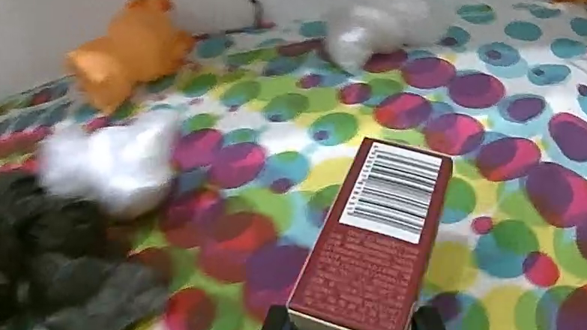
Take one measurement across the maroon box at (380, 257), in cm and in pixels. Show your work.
True size ≈ 2.7 cm
Endpoints: (317, 240), (425, 269)
Size in the image = √((425 - 317)² + (269 - 240)²) = 112 px
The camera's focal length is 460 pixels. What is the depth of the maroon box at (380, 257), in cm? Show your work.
Distance = focal length × true size / size in the image = 460 × 2.7 / 112 = 11.1 cm
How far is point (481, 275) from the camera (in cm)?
15.6
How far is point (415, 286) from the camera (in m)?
0.103
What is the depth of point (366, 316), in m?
0.099
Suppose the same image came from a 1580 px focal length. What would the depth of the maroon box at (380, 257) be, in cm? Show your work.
Distance = focal length × true size / size in the image = 1580 × 2.7 / 112 = 38.1 cm
